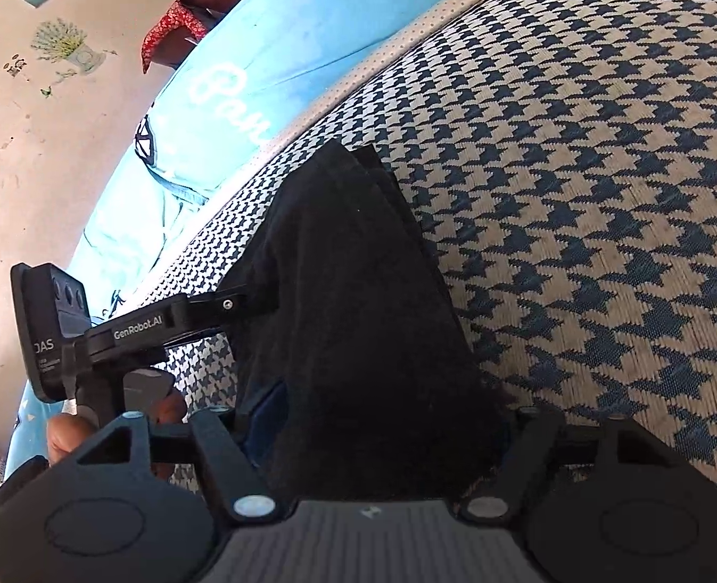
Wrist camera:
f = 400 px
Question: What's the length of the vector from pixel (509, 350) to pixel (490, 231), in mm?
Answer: Around 64 millimetres.

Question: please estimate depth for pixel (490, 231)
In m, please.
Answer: Around 0.190 metres.

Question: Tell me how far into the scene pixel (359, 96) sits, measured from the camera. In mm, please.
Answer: Around 379 millimetres.

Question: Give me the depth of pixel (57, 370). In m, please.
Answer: Around 0.207 metres.

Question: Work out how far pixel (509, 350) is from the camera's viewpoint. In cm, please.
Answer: Around 15.6 centimetres.

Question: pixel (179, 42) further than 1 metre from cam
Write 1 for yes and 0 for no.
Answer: 1

